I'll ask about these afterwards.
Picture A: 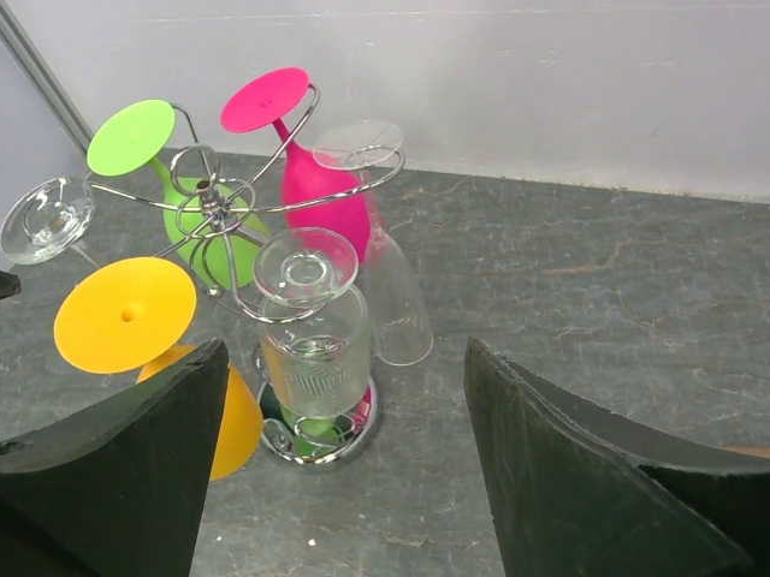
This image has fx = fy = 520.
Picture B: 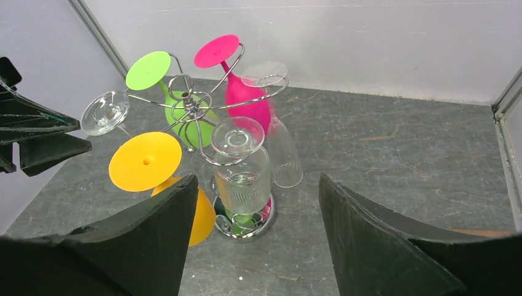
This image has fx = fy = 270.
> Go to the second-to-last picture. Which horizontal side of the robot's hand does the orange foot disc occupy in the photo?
left
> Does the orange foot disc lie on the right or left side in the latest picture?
left
